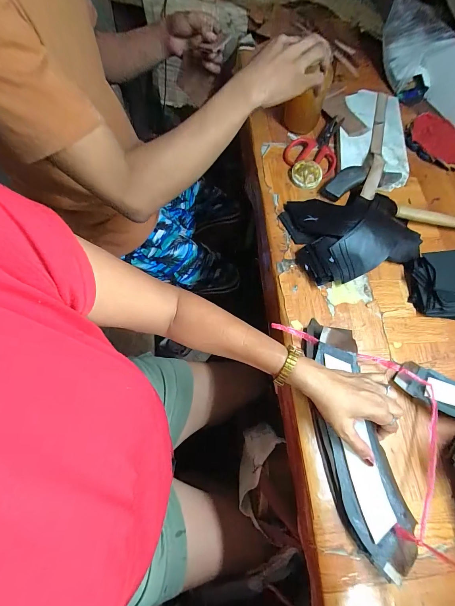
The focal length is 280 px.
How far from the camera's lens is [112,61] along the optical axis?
768 mm

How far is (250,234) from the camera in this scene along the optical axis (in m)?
0.900

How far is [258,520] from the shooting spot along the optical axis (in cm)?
45.6

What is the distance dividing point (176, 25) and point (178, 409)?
2.620 ft

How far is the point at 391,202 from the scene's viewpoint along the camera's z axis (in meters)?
0.546

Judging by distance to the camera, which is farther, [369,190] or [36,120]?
[369,190]

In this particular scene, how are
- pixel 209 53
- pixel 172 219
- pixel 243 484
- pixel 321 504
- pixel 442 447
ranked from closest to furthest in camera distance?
pixel 321 504 < pixel 442 447 < pixel 243 484 < pixel 209 53 < pixel 172 219

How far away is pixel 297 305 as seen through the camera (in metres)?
0.447

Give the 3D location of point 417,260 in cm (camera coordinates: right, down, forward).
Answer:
(33.5, -7.2, 47.5)

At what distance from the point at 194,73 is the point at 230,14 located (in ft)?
1.298

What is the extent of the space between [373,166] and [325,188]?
0.110 meters

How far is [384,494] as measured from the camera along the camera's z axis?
0.321 metres

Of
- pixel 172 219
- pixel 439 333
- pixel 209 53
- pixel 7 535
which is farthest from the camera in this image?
pixel 172 219

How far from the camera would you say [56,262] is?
0.227m

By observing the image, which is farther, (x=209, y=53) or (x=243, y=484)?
(x=209, y=53)

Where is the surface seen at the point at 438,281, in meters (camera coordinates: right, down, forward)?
(0.352, -0.034, 0.443)

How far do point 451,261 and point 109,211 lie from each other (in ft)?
2.189

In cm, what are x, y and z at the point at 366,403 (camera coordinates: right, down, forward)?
(17.2, 12.5, 32.5)

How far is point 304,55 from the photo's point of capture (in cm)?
46.2

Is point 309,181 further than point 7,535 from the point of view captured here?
Yes

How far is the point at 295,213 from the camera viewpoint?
1.701 ft

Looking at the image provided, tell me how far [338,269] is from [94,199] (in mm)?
509

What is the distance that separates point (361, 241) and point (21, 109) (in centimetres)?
50.1
